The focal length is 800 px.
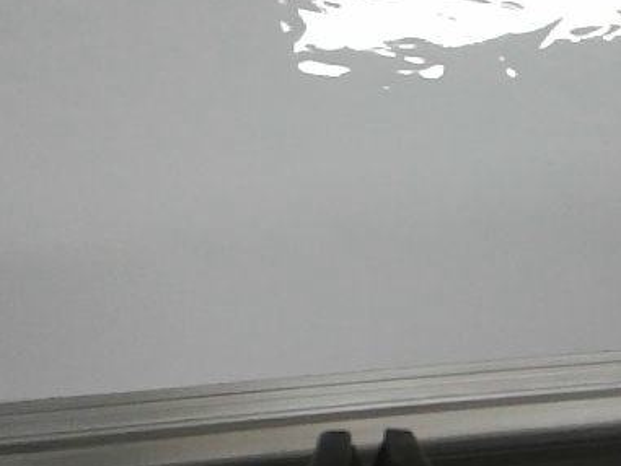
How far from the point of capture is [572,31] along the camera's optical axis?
0.22m

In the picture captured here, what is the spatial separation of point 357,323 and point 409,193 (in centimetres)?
3.7

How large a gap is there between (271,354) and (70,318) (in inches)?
1.94

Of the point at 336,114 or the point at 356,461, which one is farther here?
the point at 336,114

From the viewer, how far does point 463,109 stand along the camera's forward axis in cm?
21.4

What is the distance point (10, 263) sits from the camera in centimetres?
20.3

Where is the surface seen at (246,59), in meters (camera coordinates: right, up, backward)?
(-0.016, 0.045, -0.215)

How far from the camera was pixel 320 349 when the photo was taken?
0.20 metres

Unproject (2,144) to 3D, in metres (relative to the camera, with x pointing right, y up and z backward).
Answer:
(-0.076, 0.022, -0.209)

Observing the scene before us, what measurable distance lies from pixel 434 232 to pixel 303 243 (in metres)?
0.03

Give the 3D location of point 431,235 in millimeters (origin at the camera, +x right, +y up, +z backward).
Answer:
(32, -1, -208)

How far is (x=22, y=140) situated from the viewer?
0.21 m

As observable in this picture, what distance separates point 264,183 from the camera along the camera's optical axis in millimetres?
209

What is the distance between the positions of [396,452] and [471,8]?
15.1 cm

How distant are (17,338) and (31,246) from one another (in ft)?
0.07

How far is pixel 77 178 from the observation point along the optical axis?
0.21m

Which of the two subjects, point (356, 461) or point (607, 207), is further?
point (607, 207)

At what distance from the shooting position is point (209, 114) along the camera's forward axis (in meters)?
0.21

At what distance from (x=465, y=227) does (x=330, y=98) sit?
0.162 feet

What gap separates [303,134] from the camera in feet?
0.69
